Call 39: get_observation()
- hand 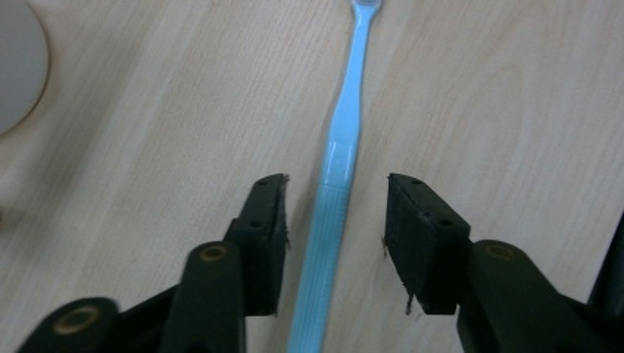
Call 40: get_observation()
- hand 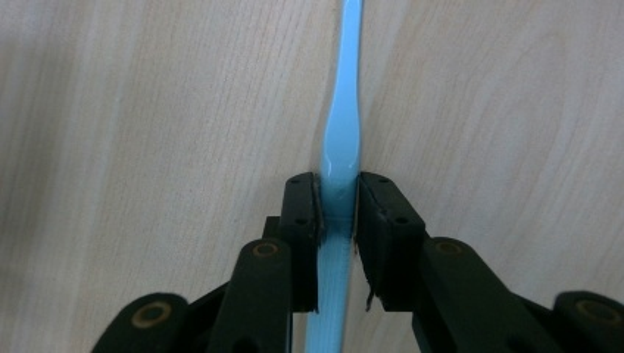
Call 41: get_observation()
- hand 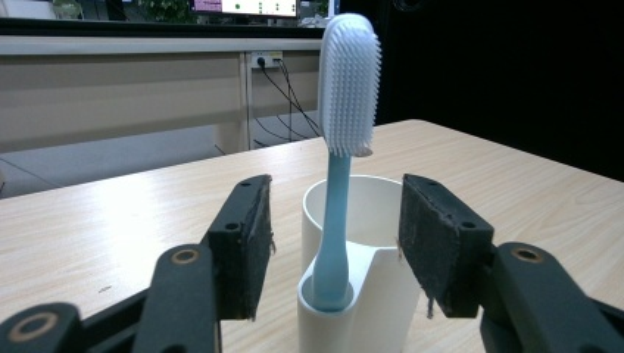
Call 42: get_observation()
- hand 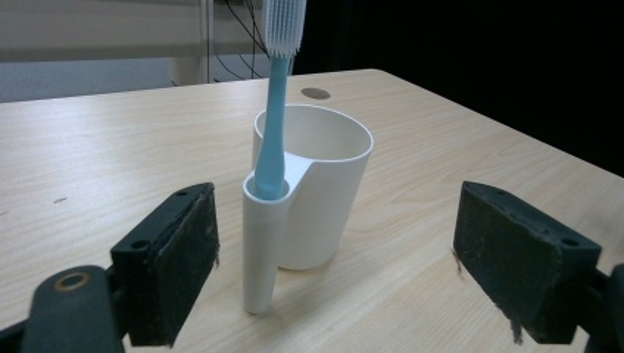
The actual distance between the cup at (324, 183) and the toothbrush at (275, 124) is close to 67 mm.
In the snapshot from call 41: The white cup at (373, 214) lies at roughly 213 mm from the camera.
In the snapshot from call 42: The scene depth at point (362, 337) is 196 mm.
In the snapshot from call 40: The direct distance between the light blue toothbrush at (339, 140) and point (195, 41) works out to 58 mm.
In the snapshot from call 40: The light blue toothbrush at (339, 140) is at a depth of 94 mm.
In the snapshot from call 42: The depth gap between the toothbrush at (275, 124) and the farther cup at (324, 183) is 60 mm.
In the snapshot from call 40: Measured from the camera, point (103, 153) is 110 mm away.
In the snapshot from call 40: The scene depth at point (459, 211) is 109 mm.
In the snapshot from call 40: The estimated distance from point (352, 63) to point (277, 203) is 53 mm.
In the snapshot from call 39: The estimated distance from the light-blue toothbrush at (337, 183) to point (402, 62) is 57 mm.
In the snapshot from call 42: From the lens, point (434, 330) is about 209 mm away.
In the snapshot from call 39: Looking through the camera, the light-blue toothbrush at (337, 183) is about 125 mm away.
